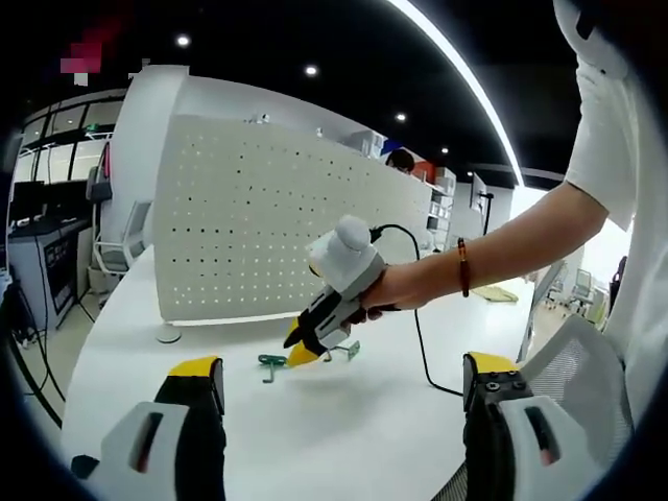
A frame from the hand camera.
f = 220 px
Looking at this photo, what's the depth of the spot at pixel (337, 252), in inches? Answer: 8.9
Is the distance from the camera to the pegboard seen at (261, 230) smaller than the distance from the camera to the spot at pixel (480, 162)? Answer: yes
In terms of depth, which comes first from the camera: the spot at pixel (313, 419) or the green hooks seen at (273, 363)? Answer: spot at pixel (313, 419)
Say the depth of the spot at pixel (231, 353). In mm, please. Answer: 298
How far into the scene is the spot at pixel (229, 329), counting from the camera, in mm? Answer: 359
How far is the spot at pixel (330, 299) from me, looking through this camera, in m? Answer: 0.291
